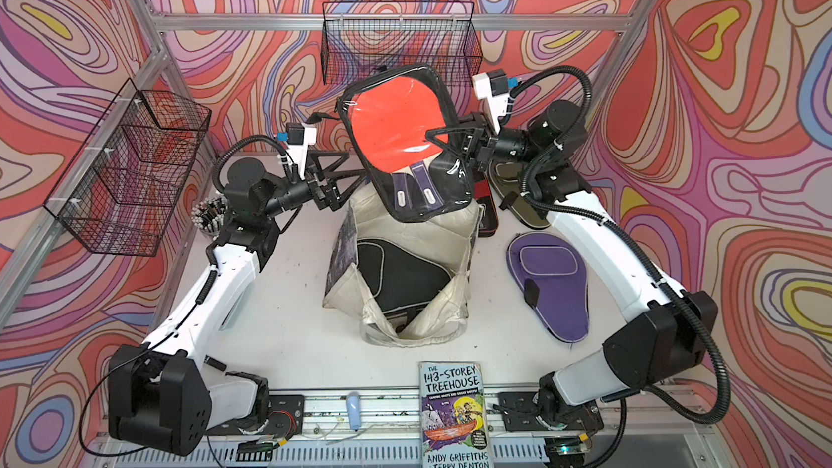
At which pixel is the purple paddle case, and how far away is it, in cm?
(550, 275), 91.8 cm
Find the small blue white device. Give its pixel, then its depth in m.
(353, 398), 0.733 m
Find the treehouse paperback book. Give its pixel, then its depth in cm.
(453, 436), 70.4 cm
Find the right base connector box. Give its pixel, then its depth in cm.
(563, 453), 71.5 cm
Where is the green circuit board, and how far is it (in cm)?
(251, 451), 72.1 cm
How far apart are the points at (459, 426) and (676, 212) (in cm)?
64.5
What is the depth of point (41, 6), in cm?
62.2
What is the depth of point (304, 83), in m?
1.063
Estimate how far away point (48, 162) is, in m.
0.652
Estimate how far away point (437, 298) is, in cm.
70.4
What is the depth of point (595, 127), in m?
1.095
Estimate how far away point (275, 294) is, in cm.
90.3
